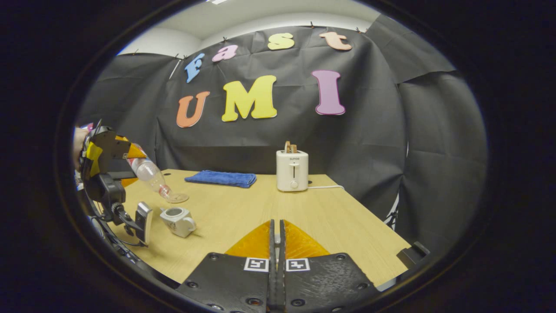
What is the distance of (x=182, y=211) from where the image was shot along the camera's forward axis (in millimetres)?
211

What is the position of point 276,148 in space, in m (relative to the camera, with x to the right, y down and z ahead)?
(-0.017, -0.069, 0.713)

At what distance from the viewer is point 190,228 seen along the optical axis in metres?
0.207

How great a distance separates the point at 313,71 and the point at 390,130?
0.544 meters

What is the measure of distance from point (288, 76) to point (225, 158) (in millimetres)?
638

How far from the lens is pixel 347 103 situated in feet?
1.908

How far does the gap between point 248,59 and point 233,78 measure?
187 millimetres

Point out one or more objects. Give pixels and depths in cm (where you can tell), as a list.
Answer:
- bottle [150,176]
- coaster [177,198]: 36.7 cm
- folded blue cloth [221,178]: 60.5 cm
- teapot [177,221]: 18.1 cm
- white toaster [292,170]: 49.8 cm
- wooden table [304,217]: 31.7 cm

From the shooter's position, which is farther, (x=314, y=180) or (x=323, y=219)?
(x=314, y=180)

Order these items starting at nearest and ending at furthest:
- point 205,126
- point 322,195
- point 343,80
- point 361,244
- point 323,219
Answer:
point 361,244 → point 323,219 → point 322,195 → point 343,80 → point 205,126

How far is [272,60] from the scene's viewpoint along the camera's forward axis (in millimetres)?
654

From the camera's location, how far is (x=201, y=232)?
0.750 ft

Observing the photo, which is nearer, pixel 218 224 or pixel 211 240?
pixel 211 240

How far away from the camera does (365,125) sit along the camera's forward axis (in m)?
0.585

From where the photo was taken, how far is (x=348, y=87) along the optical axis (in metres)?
0.558

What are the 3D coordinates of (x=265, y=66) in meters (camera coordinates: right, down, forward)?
(-0.086, -0.646, 0.668)

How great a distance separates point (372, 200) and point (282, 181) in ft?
1.729

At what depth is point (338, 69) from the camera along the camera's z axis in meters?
0.545
